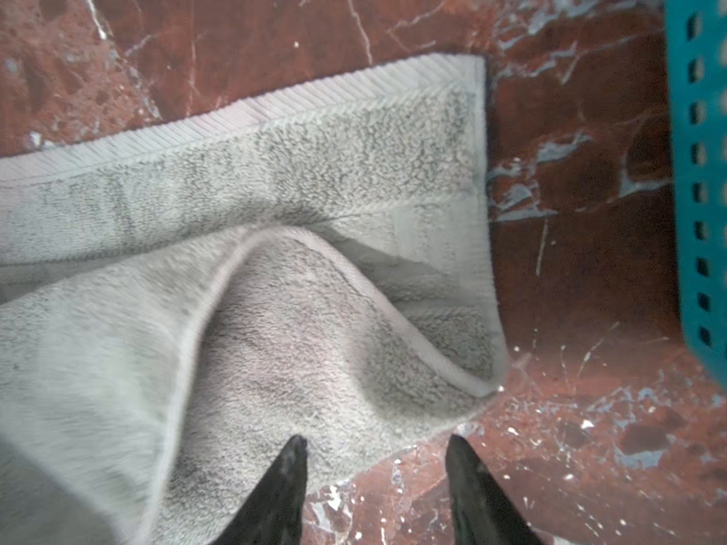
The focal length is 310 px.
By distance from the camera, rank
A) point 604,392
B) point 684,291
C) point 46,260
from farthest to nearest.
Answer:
point 46,260, point 604,392, point 684,291

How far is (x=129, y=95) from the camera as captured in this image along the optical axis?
0.456 ft

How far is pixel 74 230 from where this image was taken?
156 mm

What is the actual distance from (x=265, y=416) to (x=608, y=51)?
0.185 m

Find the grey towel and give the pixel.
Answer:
(231, 283)

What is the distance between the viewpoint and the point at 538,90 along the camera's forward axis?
108mm

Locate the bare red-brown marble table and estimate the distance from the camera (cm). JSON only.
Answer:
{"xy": [585, 448], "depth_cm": 12.7}

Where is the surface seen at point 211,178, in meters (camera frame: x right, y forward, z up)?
(-0.067, 0.137, 0.039)

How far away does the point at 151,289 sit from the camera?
124 millimetres

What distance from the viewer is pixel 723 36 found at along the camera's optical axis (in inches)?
2.82

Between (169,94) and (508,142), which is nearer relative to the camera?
(508,142)

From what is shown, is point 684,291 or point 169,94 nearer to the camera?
point 684,291

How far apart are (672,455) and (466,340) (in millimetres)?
96

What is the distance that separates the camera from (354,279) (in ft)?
0.396

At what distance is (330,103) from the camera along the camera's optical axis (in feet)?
0.398

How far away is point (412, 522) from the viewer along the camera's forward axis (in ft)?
0.491

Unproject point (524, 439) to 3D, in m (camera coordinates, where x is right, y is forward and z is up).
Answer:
(0.071, 0.132, -0.069)

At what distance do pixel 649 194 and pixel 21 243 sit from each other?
11.19 inches

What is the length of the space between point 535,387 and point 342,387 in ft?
0.267
